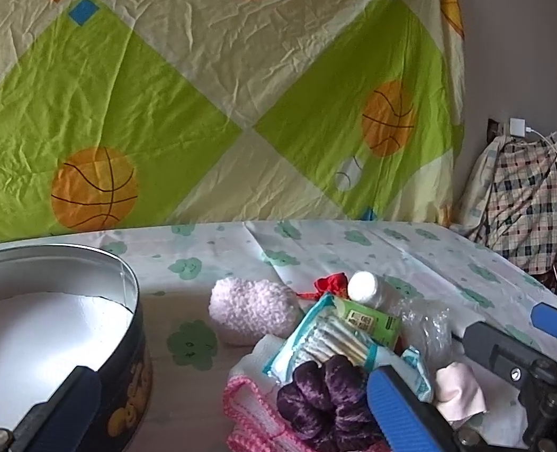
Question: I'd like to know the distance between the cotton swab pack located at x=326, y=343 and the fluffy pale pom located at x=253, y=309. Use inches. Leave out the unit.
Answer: 2.4

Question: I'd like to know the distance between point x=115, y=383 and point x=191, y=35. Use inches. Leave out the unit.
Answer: 18.5

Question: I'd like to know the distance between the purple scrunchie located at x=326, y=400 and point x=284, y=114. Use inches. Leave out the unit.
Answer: 18.6

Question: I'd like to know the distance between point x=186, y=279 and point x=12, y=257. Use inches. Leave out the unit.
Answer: 8.1

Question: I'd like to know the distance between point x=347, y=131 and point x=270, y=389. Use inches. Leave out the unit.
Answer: 20.3

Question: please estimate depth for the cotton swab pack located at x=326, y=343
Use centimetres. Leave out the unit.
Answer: 18.5

